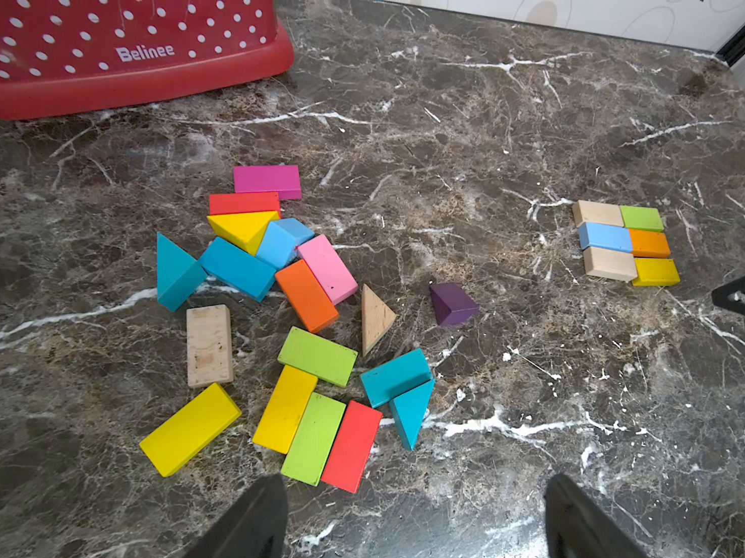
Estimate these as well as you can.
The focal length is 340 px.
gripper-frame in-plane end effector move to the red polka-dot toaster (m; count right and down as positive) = [-0.27, -0.13]
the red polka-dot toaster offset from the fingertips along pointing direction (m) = 0.29
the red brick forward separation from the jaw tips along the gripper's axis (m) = 0.13
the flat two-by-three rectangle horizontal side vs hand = right
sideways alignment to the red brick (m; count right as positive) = -0.05
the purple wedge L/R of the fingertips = right
